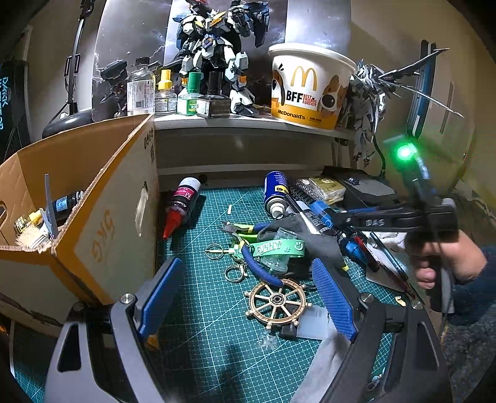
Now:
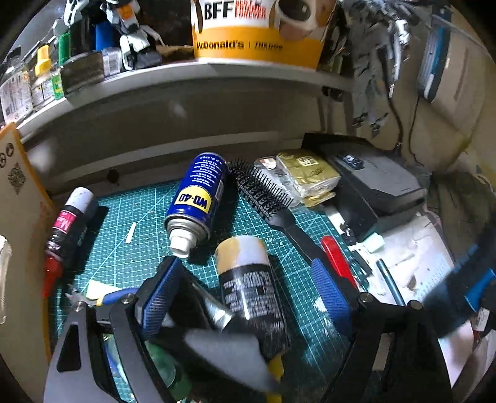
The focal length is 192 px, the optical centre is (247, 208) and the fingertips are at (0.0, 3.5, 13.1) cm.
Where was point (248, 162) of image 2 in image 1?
[293, 181]
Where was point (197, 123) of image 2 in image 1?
[263, 154]
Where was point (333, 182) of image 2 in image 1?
[342, 191]
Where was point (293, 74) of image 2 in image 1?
[323, 132]
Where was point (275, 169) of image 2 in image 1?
[309, 185]
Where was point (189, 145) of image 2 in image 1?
[257, 167]
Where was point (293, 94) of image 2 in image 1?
[318, 141]
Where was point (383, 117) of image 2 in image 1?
[371, 154]
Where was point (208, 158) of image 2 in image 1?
[278, 174]
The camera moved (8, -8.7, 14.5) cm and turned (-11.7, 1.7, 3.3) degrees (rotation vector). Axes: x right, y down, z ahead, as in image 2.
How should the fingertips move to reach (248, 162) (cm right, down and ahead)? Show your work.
Same point in image 1: (293, 181)
Lens distortion: small
Without the rotation = (293, 181) rotated by (11.7, -1.7, -3.3) degrees = (286, 137)
Parallax in x = 286 - 248 = 38 px
Pixels from centre = 286 - 247 = 39 px
Depth = (focal length · move right - pixels from centre · move ahead) / parallax = (192 · 8 - 39 · 14.5) / 38 = (1536 - 565.5) / 38 = 970.5 / 38 = 25.5 cm
Right of the camera = (x - centre x) · depth / focal length = (248 - 247) · 25.5 / 192 = 0.1 cm
Down from the camera = (y - centre y) · depth / focal length = (162 - 208) · 25.5 / 192 = -6.1 cm
Offset = (right, down, depth) - fingertips = (0.1, -6.1, 25.5) - (0.0, 3.5, 13.1) = (0.1, -9.6, 12.4) cm
Would closing now pinch that exact spot? no
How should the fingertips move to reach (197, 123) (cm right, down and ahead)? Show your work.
Same point in image 1: (263, 154)
Lens distortion: too large to triangulate
Depth by eye ≈ 24.4 cm
Right of the camera ≈ -6.9 cm
Down from the camera ≈ -11.8 cm
Offset = (right, down, depth) - fingertips = (-6.9, -11.8, 24.4) - (0.0, 3.5, 13.1) = (-6.9, -15.3, 11.3) cm
Would closing now pinch that exact spot? no
